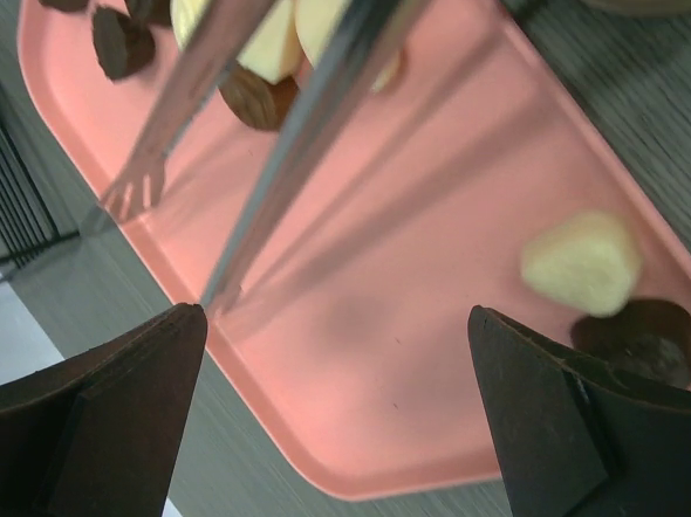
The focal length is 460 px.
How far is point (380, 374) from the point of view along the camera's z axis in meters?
0.21

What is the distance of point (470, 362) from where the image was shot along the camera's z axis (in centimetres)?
17.9

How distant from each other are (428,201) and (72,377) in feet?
0.39

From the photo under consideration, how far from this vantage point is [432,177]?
0.16 metres

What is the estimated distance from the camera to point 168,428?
0.388ft

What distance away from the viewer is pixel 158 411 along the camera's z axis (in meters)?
0.11

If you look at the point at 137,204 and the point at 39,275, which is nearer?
the point at 137,204

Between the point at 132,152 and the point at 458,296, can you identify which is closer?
the point at 458,296

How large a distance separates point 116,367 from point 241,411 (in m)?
0.22

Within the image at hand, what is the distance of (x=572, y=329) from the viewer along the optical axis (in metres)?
0.15

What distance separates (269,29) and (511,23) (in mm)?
76

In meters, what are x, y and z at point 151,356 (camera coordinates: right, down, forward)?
(-0.046, 0.023, 0.108)

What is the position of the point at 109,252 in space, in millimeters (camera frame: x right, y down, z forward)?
(-161, -4, 312)

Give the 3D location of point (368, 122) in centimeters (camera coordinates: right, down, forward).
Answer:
(0.8, -4.8, 16.3)

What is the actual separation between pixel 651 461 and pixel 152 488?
103mm

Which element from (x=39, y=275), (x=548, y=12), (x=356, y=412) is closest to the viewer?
(x=548, y=12)

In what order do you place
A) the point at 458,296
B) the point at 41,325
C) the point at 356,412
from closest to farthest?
the point at 458,296 → the point at 356,412 → the point at 41,325

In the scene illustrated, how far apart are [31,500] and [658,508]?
0.09m

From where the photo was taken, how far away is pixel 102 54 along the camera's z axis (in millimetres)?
200

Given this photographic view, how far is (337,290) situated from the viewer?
20.4 cm

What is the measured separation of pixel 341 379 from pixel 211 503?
9.40 inches

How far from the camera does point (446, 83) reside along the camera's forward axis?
0.14 metres

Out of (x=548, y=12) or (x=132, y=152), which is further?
(x=132, y=152)
